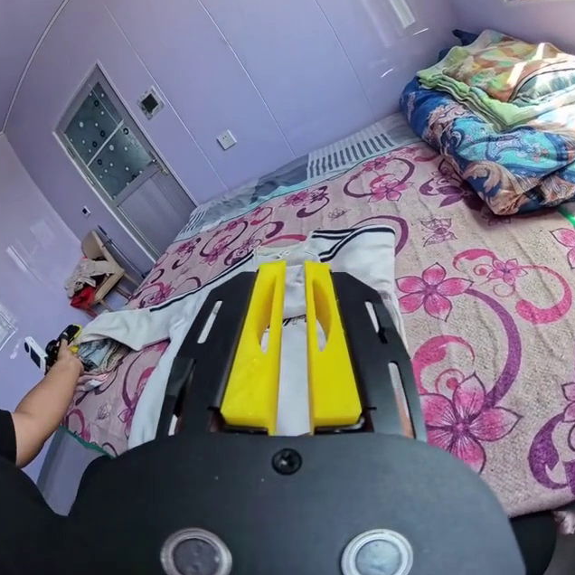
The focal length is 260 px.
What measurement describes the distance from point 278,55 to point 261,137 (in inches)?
19.10

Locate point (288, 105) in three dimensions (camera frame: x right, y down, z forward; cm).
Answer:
(0.2, -99.4, 118.4)

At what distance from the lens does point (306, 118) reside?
122.4 cm

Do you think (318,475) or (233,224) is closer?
(318,475)

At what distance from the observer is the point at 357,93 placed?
1.081 m

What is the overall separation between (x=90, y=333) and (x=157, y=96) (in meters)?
1.436

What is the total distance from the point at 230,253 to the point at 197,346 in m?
0.790

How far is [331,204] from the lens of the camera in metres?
0.748

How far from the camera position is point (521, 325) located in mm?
253

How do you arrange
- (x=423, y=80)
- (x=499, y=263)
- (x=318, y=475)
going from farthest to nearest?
(x=423, y=80) → (x=499, y=263) → (x=318, y=475)

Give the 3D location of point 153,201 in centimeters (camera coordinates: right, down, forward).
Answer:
(-104.9, -65.2, 175.9)

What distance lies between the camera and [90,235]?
79.82 inches

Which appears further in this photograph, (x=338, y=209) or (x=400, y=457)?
(x=338, y=209)

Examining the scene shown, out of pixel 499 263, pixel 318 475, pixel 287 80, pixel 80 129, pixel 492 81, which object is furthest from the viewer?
pixel 80 129

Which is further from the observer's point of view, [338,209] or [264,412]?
[338,209]

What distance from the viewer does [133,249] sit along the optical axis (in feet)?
6.860

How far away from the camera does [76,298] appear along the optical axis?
1938mm

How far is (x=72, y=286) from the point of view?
190.8 centimetres

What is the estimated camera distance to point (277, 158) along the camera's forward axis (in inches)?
55.50

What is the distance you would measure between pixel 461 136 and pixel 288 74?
3.497 feet

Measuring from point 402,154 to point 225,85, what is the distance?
108.8 centimetres

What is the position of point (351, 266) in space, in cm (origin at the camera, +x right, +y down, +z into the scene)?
(11.7, -3.8, 45.9)

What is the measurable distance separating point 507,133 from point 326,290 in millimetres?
604
